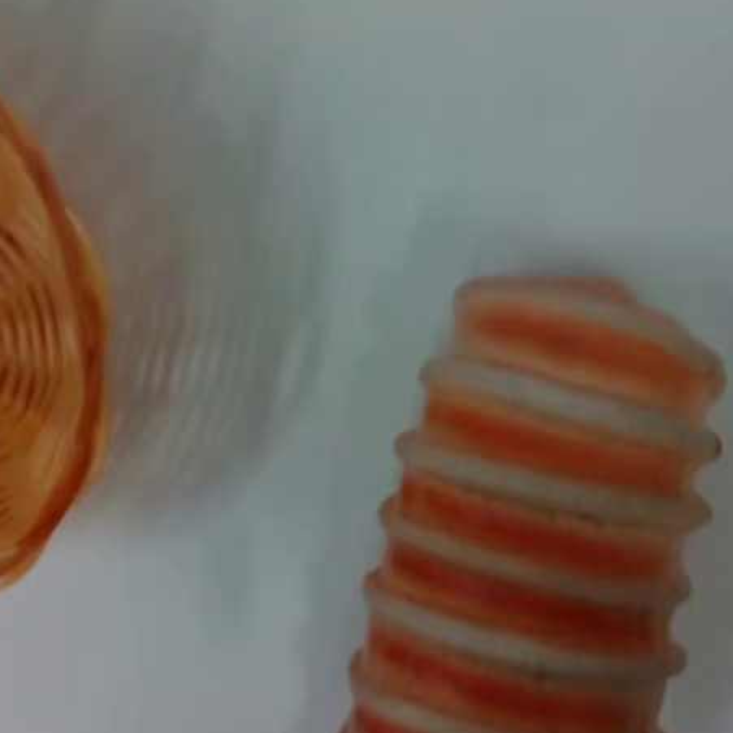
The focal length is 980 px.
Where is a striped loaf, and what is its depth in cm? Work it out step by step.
Position in the image: (524, 594)
Edges: (392, 497), (681, 546)
Apparent size = sqrt((681 - 392)^2 + (546 - 497)^2) = 293 px
True size ≈ 5.5 cm
Depth = focal length * true size / apparent size = 980 * 5.5 / 293 = 18.4 cm
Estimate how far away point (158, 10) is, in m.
0.245
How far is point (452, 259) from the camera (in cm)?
22.6
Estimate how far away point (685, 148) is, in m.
0.216
